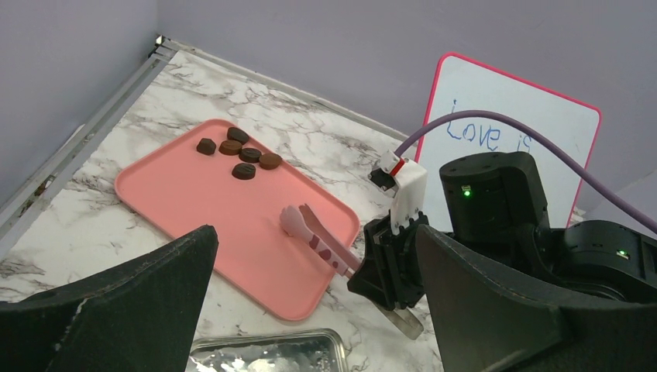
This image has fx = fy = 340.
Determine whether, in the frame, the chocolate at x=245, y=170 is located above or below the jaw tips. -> above
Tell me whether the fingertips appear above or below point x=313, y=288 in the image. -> above
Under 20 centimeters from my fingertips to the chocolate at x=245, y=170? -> no
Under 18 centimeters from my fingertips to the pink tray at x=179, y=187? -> no
